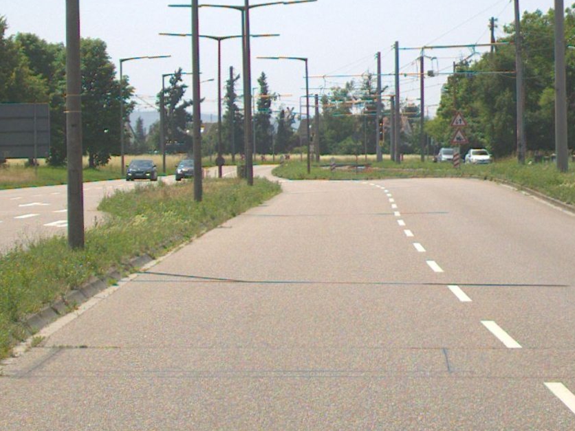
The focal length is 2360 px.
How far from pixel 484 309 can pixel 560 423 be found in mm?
9918

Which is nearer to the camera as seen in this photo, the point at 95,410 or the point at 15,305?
the point at 95,410

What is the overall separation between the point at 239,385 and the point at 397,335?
4619 mm

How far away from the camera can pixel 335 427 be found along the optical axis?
13274mm

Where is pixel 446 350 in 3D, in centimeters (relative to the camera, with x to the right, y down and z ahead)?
(125, 106, 1858)

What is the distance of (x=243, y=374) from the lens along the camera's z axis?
16500mm

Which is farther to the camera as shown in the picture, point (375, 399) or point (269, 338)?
point (269, 338)

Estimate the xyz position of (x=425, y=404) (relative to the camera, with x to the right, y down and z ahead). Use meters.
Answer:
(0.85, 1.16, 14.57)

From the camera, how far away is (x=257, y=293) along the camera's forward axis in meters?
26.3

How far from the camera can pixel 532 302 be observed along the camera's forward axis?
2475 cm

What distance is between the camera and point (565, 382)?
52.4 ft

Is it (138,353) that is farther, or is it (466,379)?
(138,353)

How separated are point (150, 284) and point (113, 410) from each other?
13.3 meters

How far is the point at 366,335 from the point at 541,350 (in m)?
1.98

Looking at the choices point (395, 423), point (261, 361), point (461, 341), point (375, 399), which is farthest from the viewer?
point (461, 341)

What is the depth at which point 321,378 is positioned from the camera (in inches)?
642

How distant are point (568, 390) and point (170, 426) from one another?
3303mm

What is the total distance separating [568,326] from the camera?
2115 cm

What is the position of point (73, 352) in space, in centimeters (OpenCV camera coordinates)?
(-164, 105, 1812)

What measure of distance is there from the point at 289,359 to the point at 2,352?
2.22m

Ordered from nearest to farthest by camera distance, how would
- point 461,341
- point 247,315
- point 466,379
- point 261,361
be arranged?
point 466,379, point 261,361, point 461,341, point 247,315

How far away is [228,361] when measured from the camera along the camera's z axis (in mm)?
17561

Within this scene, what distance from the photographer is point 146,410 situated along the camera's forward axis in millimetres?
14243
